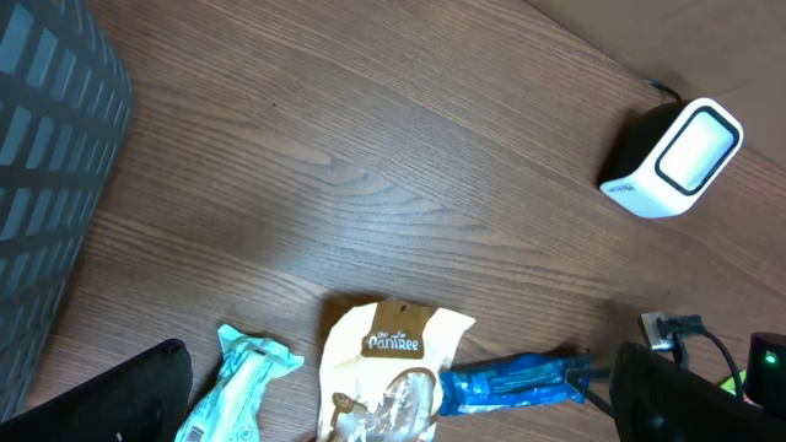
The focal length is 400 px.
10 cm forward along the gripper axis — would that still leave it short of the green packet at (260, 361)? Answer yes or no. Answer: yes
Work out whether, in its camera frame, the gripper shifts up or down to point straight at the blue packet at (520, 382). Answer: down
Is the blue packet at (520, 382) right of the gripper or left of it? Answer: right
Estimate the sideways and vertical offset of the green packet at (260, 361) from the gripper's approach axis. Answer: left by 11.6 cm; down by 18.7 cm
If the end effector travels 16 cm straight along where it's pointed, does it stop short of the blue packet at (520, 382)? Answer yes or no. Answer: yes
